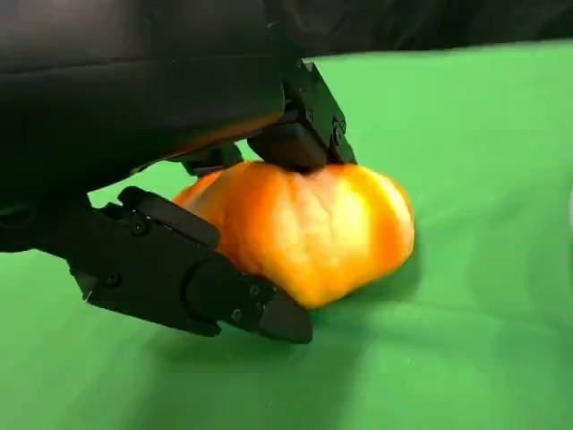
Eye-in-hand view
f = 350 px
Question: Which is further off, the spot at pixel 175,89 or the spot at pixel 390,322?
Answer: the spot at pixel 390,322

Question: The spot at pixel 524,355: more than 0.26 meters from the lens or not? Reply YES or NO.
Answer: NO

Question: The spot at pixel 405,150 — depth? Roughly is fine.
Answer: 0.22 meters

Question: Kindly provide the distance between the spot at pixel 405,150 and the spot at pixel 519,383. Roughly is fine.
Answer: 0.15 meters

